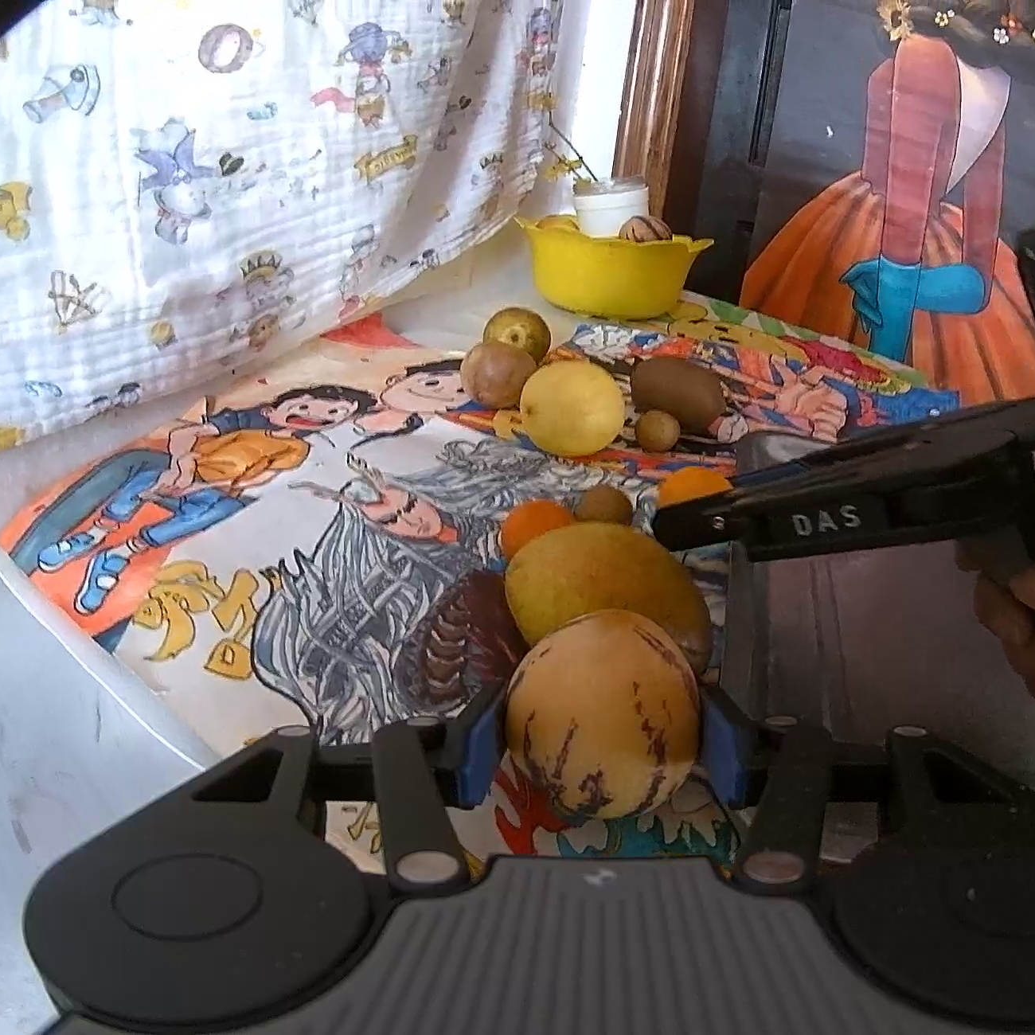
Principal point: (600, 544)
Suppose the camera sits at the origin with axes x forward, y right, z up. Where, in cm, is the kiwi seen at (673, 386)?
(36.6, 4.6, 10.7)

